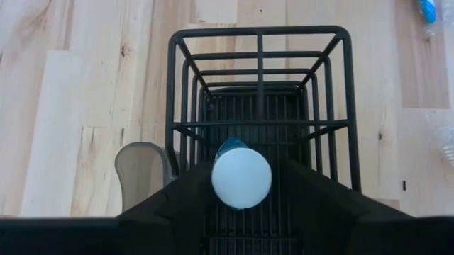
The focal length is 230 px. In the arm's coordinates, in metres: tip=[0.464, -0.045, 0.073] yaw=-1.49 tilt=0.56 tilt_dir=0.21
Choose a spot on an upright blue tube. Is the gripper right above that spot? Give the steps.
Upright blue tube: pixel (241, 176)
Going straight down, the gripper lands at: (249, 169)
Error right in the image ≈ -0.003 m
Error up in the image ≈ -0.003 m
Image right, in the arm's axes = (cos(yaw), sin(yaw)) = (cos(-1.49), sin(-1.49)) = (0.081, -0.997)
Image up, in the arm's axes = (-sin(yaw), cos(yaw)) = (0.997, 0.081)
Move = error right × image right + error up × image up = -0.003 × (0.081, -0.997) + (-0.003) × (0.997, 0.081) = (-0.003, 0.003) m
Goal = tip + move = (0.464, -0.045) + (-0.003, 0.003) = (0.461, -0.042) m
Distance to move = √((-0.003)² + 0.003²) = 0.004 m
Lined up (within 0.02 m)? 0.004 < 0.02, so yes
